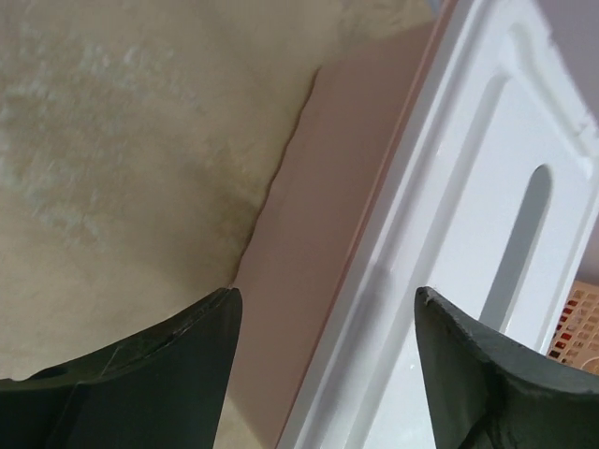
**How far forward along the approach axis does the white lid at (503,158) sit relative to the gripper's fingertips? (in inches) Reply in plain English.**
The forward offset of the white lid at (503,158) from the gripper's fingertips along the gripper's axis is 3.6 in.

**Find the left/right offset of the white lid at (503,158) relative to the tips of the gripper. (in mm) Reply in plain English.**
Measured sideways from the fingers, the position of the white lid at (503,158) is 91 mm to the right.

